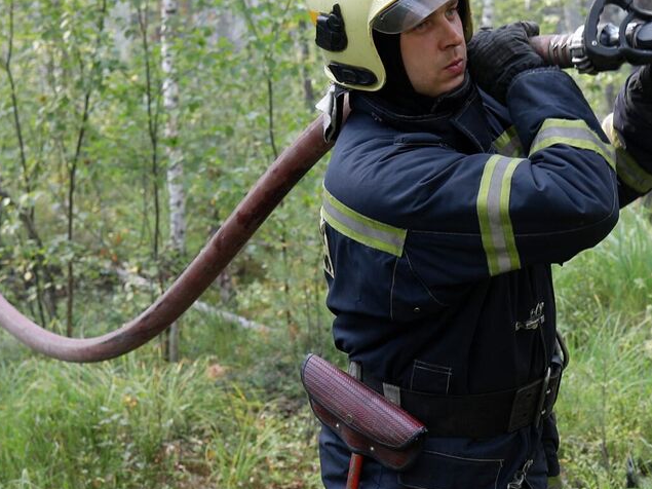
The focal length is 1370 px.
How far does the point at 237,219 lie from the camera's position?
3843 millimetres

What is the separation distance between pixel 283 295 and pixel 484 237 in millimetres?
5530

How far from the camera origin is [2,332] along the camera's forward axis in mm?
8903

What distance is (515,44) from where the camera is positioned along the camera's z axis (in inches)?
116

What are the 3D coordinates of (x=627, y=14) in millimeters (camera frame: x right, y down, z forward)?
(625, -481, 2808)

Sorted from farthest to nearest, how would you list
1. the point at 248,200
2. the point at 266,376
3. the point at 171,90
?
1. the point at 171,90
2. the point at 266,376
3. the point at 248,200

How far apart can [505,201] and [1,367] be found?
5.80 m

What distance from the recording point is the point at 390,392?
2.94 m

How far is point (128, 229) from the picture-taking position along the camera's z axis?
9.67m

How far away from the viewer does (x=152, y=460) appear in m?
6.14

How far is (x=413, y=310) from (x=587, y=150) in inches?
19.2

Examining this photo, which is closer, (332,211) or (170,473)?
(332,211)

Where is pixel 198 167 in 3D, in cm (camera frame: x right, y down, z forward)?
(-73, -45, 843)

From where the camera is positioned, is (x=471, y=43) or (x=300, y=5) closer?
(x=471, y=43)

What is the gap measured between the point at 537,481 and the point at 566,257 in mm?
638

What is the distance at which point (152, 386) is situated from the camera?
21.7ft

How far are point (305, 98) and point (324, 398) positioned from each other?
6716 mm

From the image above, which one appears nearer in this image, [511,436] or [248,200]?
[511,436]

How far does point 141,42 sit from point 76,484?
3526 mm

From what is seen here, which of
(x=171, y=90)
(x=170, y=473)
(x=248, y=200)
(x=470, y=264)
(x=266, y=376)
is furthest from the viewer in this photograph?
(x=171, y=90)

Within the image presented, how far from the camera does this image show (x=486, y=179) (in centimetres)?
260

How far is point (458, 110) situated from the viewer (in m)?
2.97

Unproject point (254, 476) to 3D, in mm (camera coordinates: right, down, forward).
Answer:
(-299, 994, 5987)
